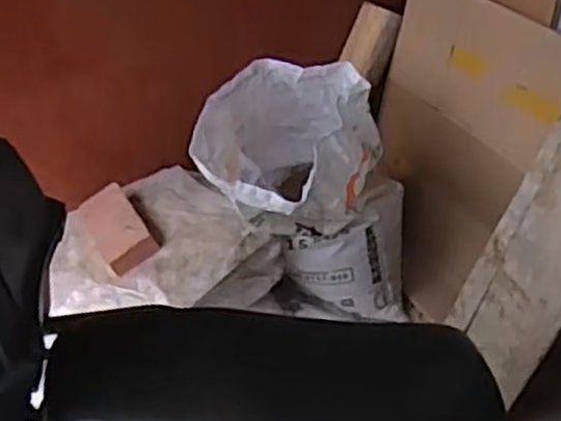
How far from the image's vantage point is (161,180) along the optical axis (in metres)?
1.884

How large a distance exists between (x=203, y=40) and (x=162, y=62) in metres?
0.183

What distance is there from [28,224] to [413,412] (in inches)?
22.94

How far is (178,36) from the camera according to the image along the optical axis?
2.413 meters

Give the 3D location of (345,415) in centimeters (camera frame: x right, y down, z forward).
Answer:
(9.1, 28.5, 111.3)

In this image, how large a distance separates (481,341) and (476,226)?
360 mm

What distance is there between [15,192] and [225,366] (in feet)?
1.244

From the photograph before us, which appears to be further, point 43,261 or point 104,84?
point 104,84

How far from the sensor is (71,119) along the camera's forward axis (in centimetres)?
209.9

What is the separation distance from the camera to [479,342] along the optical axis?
5.735 feet

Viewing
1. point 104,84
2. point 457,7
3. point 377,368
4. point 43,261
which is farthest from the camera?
point 104,84

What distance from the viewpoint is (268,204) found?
5.065 feet

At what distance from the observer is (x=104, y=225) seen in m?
1.763

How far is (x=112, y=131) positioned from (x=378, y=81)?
745 millimetres

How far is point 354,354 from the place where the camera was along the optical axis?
1.120 m

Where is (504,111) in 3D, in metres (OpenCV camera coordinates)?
(0.505, -0.222, 1.782)

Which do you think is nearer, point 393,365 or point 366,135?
point 393,365

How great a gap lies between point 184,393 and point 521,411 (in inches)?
34.77

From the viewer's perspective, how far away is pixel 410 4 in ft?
6.138

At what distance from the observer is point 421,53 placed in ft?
6.176

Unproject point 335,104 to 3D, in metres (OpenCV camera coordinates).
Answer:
(0.114, -0.220, 1.658)

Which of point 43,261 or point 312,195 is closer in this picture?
point 43,261

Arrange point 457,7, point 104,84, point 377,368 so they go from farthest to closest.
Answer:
point 104,84 → point 457,7 → point 377,368
